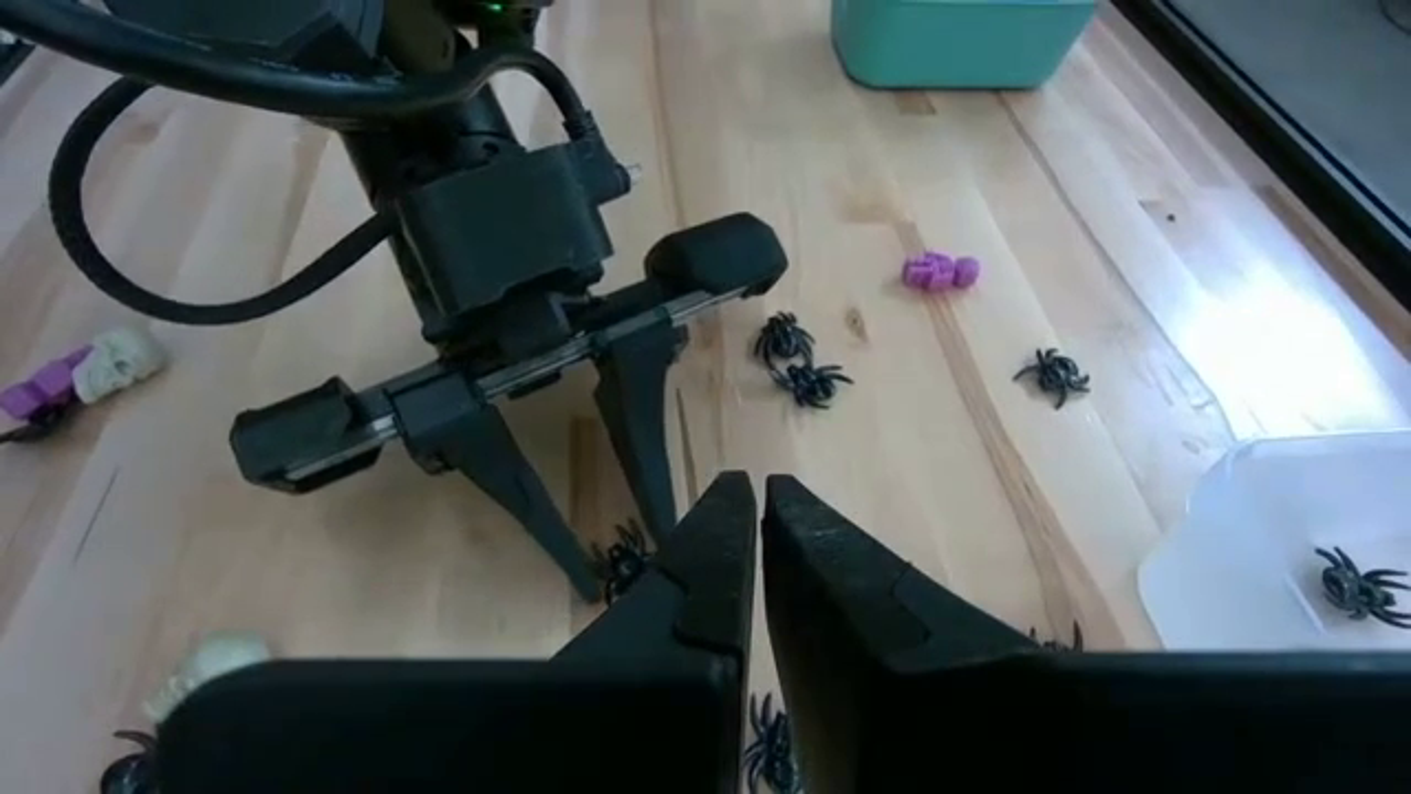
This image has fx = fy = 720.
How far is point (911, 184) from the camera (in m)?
0.39
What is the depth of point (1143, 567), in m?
0.25
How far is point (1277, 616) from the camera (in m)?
0.20
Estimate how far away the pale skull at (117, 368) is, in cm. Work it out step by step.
Real size ≈ 2.1 cm
Edge pixels: (102, 336), (127, 388)
Apparent size = √((127 − 102)² + (388 − 336)²) = 58 px
Depth = focal length × real size ÷ apparent size = 720 × 2.1 ÷ 58 = 26.1 cm
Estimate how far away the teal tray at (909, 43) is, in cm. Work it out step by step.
Real size ≈ 13.9 cm
Edge pixels: (834, 44), (1072, 44)
Apparent size = 1072 − 834 = 238 px
Depth = focal length × real size ÷ apparent size = 720 × 13.9 ÷ 238 = 42.1 cm
